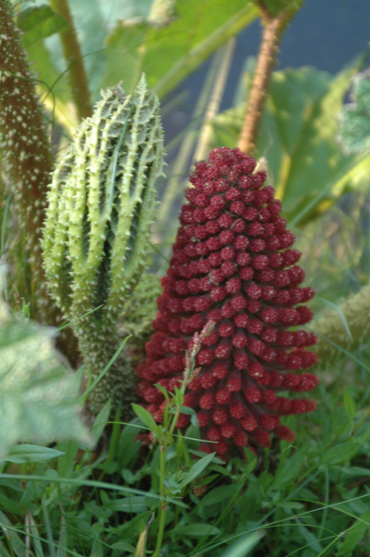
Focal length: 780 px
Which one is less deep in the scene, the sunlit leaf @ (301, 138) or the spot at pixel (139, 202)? the spot at pixel (139, 202)
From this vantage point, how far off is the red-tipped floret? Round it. 86 cm
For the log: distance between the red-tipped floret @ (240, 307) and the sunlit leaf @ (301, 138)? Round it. 104 cm
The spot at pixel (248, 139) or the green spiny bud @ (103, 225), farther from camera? the spot at pixel (248, 139)
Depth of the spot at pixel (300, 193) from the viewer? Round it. 172 cm
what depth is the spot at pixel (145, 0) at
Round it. 136 cm
